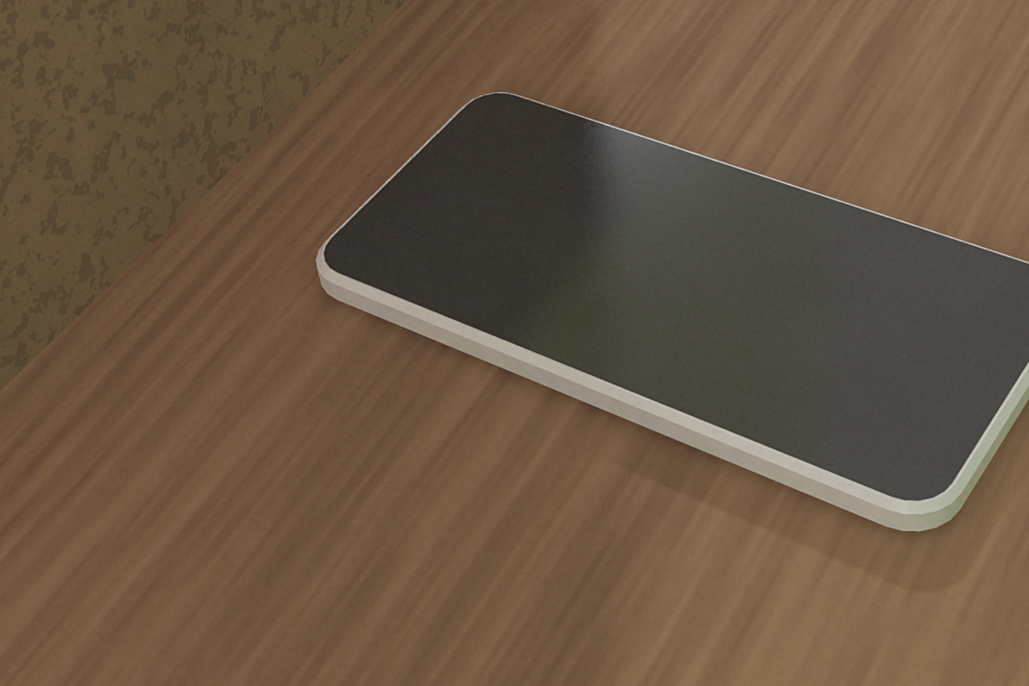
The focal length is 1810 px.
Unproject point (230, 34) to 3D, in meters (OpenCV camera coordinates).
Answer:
(-0.066, -0.072, 0.423)

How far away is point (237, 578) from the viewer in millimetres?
350

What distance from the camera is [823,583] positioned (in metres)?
0.33

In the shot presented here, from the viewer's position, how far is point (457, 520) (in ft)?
1.16

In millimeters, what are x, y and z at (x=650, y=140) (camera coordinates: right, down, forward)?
(31, -47, 417)

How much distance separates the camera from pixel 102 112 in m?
0.39

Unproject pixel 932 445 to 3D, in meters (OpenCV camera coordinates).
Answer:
(0.079, 0.019, 0.344)

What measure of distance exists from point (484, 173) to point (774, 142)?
0.07m

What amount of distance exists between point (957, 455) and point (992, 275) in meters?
0.05

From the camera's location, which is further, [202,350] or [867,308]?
[202,350]

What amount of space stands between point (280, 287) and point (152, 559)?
78 mm

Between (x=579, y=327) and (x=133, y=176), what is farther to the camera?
(x=133, y=176)

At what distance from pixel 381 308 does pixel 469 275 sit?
0.02 metres

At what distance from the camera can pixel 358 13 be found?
18.31 inches

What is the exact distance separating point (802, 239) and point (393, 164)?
104 millimetres

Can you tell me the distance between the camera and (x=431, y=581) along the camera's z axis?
1.131 feet

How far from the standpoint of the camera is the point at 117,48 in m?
0.39

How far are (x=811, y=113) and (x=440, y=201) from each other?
0.09 m

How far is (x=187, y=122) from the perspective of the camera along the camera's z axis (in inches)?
16.54

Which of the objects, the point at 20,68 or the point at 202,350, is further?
the point at 202,350

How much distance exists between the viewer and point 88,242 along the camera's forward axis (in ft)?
1.32
